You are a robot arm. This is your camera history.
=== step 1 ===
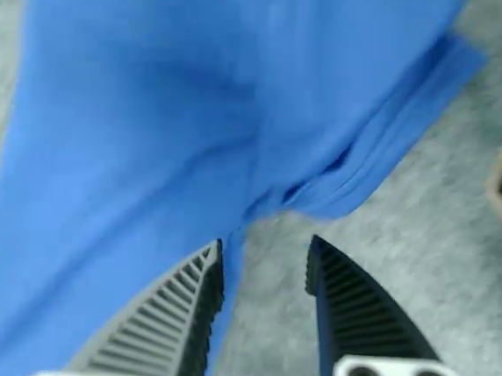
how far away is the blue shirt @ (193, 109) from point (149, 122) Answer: That's roughly 2.5cm.
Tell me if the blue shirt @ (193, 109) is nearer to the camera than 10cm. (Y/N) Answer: N
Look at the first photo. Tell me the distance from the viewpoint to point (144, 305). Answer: Estimated at 9.7cm.
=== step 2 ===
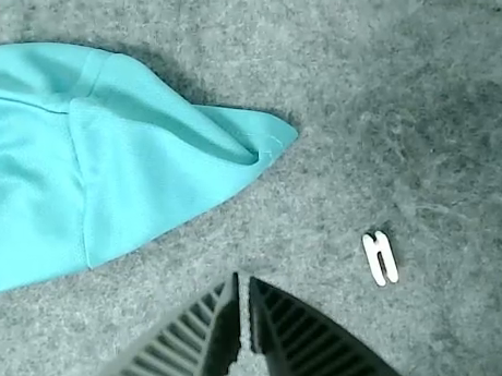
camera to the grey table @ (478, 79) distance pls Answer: It's roughly 18.6cm from the lens.
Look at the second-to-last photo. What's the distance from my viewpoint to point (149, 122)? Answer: That's 21.0cm.
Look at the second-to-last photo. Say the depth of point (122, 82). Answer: I'd estimate 20.9cm.
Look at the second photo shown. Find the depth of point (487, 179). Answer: Around 18.7cm.
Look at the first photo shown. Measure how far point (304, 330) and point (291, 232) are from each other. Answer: It's about 5.5cm.
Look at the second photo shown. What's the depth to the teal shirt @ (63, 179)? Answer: Its depth is about 20.2cm.
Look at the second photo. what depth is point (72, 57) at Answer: 19.8cm or so.
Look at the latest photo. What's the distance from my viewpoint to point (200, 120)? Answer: I'd say 18.9cm.
